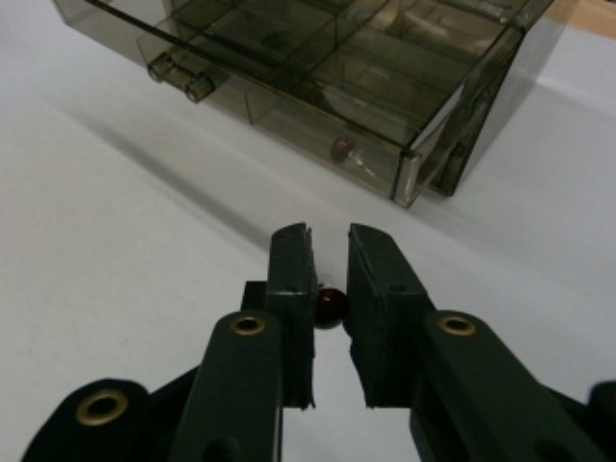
closer one? the point at x=72, y=332 / the point at x=45, y=135 The point at x=72, y=332.
Looking at this photo, what's the depth of the point at x=256, y=45? A rough figure will do. 272 mm.
Measure the point at x=45, y=135 to the point at x=256, y=45, straight line. A rough figure will do. 161 mm.
i need the depth for the point at x=43, y=162
A rough figure will do. 270 mm.
The point at x=420, y=203 is how far from the camera? A rough figure will do. 246 mm.
